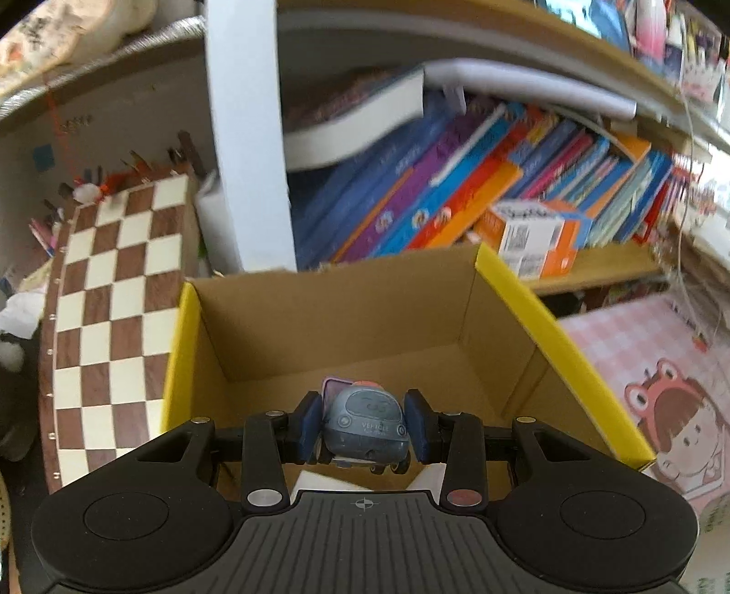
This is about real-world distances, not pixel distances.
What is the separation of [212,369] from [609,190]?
1.724 ft

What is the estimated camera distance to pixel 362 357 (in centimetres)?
31.8

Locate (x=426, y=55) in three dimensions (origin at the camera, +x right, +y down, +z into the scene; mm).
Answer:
(87, -369, 375)

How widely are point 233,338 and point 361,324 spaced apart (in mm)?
107

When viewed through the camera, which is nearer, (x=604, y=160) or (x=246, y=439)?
(x=246, y=439)

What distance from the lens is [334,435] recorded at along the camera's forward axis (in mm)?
129

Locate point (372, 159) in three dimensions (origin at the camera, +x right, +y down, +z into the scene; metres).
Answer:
(0.006, -0.146, 0.297)

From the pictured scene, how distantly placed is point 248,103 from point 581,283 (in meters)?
0.42

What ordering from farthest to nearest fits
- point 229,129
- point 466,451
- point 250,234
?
point 250,234
point 229,129
point 466,451

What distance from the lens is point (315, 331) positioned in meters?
0.28

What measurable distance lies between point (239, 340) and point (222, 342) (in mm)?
14

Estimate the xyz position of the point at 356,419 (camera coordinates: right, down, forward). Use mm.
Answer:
(-4, 41, 132)

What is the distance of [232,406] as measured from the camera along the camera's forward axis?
276 mm

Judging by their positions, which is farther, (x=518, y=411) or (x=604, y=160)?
(x=604, y=160)

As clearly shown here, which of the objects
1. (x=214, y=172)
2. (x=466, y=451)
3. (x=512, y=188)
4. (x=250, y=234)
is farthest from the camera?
(x=512, y=188)

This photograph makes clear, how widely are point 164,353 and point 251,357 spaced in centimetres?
8.8

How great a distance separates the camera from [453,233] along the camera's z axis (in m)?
0.35

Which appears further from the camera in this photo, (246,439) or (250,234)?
(250,234)

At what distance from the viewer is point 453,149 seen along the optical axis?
30.3cm

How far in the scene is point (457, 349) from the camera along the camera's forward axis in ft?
1.10

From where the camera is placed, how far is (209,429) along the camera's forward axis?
0.09 m

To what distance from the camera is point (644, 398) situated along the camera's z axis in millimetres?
280

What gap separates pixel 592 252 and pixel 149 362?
0.56 m
